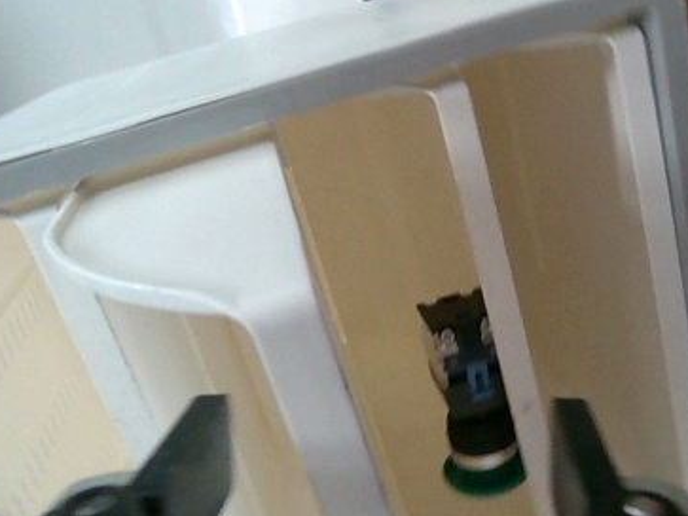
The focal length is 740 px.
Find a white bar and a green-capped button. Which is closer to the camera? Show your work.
White bar: at (317, 355), depth ≈ 17.7 cm
Green-capped button: at (478, 425), depth ≈ 29.5 cm
Depths: 17.7 < 29.5
Answer: white bar
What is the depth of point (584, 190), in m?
0.32
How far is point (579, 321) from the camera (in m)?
0.36
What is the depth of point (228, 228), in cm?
20.5
